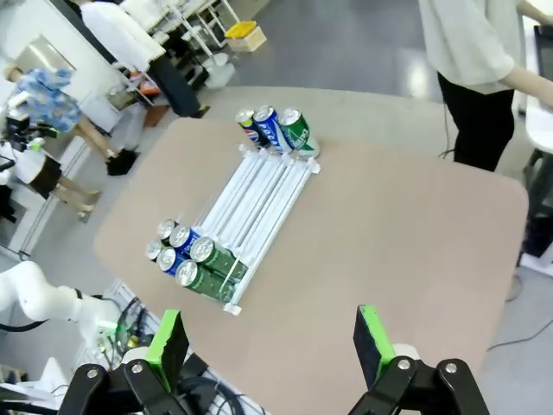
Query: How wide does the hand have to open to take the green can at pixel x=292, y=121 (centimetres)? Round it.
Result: 5 cm.
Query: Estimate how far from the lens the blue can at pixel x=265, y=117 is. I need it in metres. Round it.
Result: 0.69 m.
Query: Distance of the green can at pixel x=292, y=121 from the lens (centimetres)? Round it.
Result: 65 cm.
